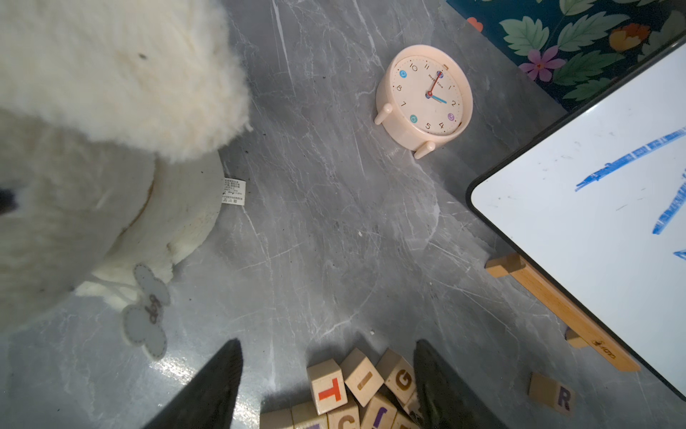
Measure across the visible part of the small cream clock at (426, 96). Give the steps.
True span ≈ 13.0 cm
Opposite edges: (392, 137), (455, 63)
Span in pixels = √((455 - 392)² + (137 - 63)²) = 97 px
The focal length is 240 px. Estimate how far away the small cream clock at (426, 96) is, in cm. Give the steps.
Depth = focal length · true span / span in pixels = 240 · 13.0 / 97 = 32.2 cm
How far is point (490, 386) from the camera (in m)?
0.29
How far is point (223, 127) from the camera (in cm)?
7.9
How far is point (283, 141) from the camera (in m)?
0.28
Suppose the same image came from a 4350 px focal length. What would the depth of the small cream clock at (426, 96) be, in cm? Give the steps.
Depth = focal length · true span / span in pixels = 4350 · 13.0 / 97 = 583.0 cm
